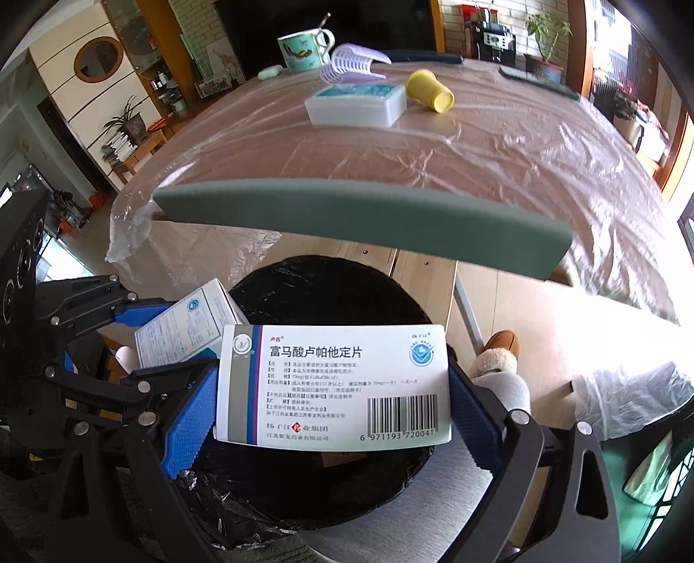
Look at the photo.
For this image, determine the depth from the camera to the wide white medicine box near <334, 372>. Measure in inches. Close to 3.9 in.
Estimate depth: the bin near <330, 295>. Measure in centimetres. I'd say 28.0 cm.
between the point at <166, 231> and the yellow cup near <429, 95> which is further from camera My answer is the point at <166, 231>.
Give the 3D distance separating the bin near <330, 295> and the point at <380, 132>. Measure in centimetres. Best guess: 16.7 cm.
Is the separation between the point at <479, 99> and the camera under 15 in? Yes
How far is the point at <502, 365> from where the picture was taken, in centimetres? Looks like 56.5 cm.
